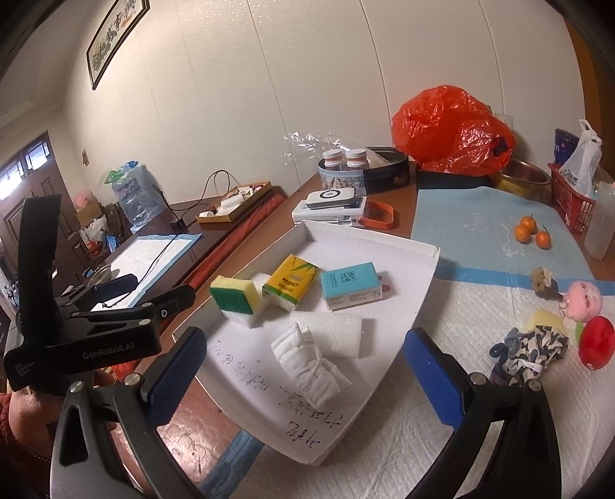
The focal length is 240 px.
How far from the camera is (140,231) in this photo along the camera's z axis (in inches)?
43.91

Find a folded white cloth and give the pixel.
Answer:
(311, 365)

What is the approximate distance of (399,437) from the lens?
16.0 cm

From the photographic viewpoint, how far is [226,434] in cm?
19.5

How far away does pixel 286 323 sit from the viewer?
30.5cm

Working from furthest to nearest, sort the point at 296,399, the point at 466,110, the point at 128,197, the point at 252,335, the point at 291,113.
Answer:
the point at 128,197
the point at 291,113
the point at 466,110
the point at 252,335
the point at 296,399

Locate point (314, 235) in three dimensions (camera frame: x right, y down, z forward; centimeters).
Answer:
(1.7, -4.4, 43.9)

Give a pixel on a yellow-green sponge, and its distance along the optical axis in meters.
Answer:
(233, 294), 0.289 meters

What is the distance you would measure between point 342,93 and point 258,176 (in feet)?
1.723

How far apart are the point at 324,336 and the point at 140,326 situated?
0.196 m

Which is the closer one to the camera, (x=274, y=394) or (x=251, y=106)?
(x=274, y=394)

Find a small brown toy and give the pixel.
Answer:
[544,282]

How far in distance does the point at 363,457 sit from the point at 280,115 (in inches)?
38.00

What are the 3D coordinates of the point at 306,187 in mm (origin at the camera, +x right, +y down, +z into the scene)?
(2, -214, 687)

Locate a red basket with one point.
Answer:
(569,207)

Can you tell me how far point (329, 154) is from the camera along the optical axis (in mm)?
576

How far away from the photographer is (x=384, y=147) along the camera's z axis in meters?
0.665

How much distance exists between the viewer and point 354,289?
0.939 ft

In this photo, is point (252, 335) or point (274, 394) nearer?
point (274, 394)

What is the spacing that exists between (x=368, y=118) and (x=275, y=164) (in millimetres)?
430

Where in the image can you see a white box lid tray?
(425, 296)

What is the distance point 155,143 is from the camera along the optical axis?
3.674ft

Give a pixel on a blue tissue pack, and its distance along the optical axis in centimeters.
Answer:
(351, 285), 29.2 centimeters
